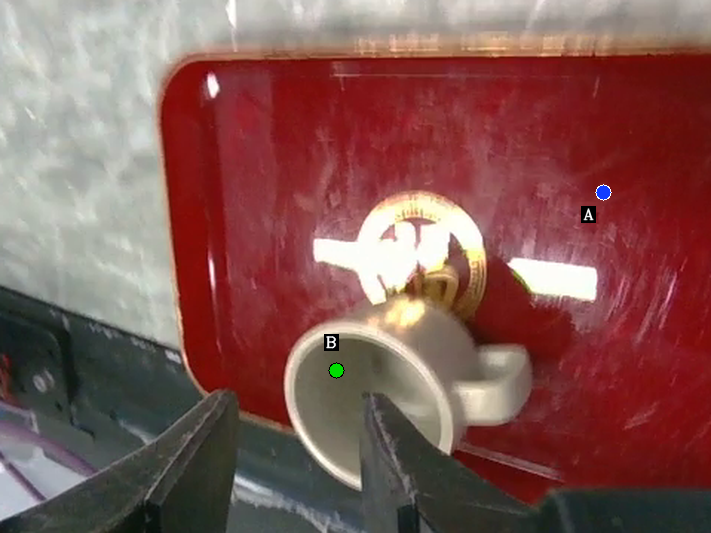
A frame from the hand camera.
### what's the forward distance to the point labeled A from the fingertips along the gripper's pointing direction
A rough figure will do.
0.09 meters

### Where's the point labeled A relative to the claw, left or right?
right

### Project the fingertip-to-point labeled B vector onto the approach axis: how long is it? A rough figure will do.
0.07 meters

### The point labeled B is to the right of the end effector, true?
yep

